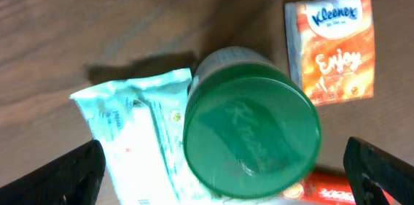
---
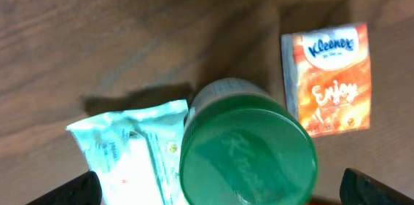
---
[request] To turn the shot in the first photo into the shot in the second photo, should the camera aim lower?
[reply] no
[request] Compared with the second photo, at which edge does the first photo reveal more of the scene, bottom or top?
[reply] bottom
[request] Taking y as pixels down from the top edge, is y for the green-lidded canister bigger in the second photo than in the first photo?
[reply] yes
